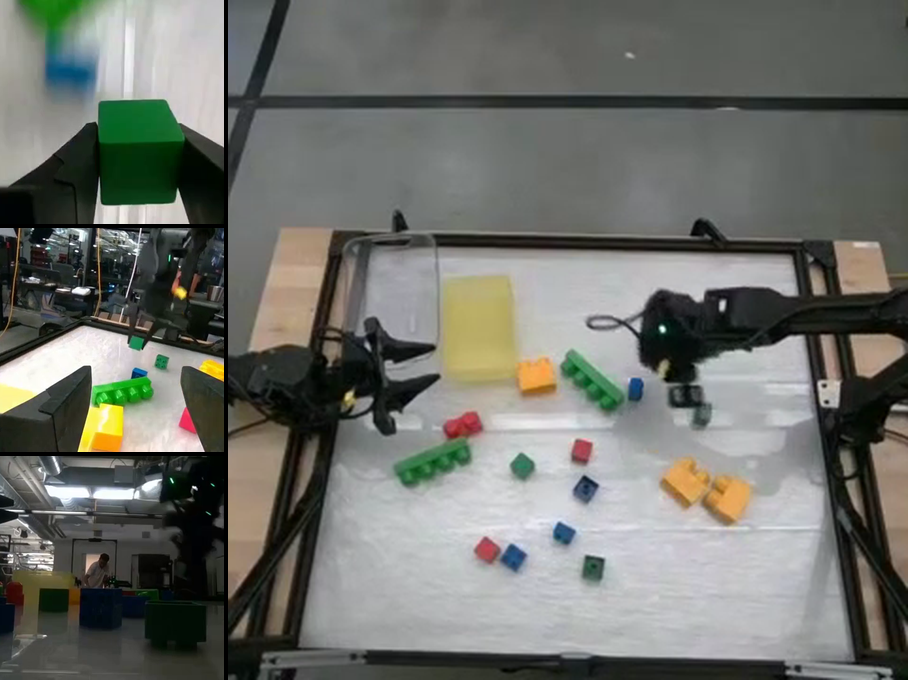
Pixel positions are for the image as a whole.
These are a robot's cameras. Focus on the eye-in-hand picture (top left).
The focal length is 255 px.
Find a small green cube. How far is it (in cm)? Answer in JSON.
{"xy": [140, 149], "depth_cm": 8.6}
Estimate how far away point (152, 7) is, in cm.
20.3
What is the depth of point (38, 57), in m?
0.19
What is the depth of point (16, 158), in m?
0.18
